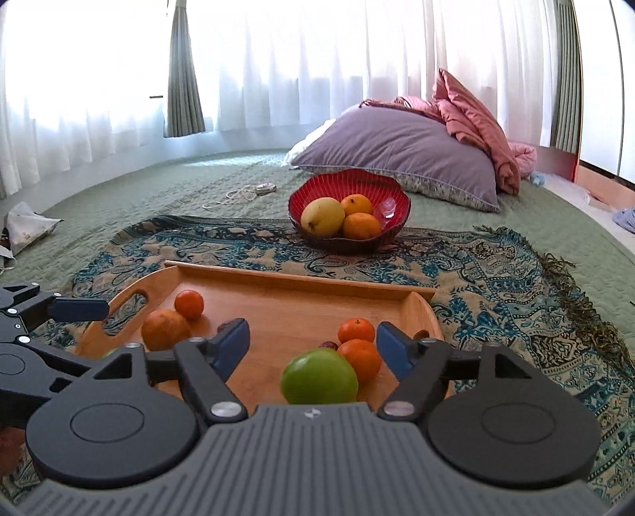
The nearer to the camera, of the red bowl @ 384,192 and the wooden tray @ 289,312, is the wooden tray.
The estimated width of the red bowl @ 384,192 is 8.4 inches.
